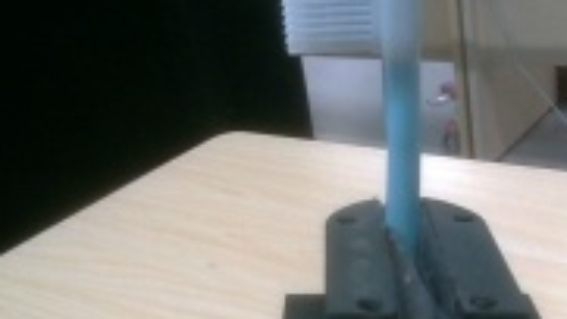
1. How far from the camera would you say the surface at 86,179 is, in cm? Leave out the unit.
144.8
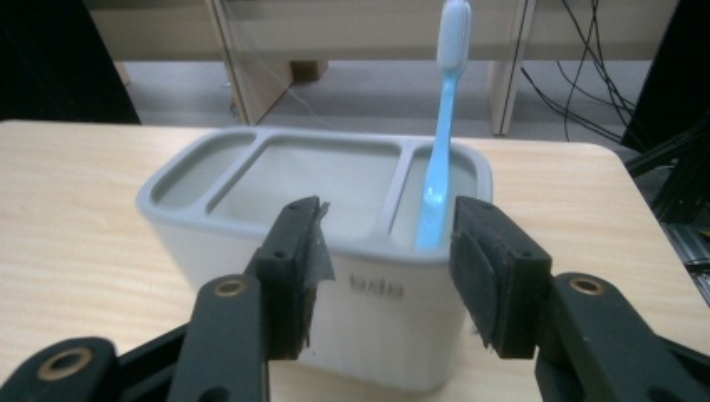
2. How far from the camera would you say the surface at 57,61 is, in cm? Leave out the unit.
120.7
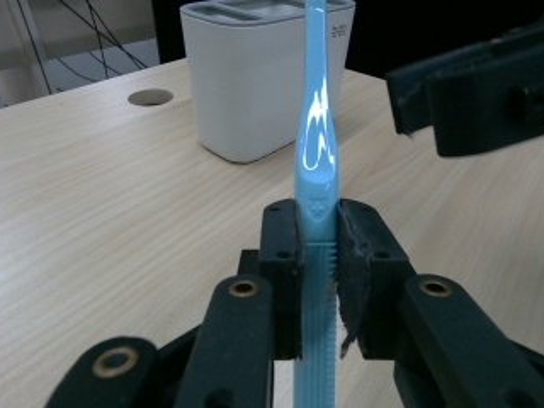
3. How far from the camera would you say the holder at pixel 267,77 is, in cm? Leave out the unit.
27.5
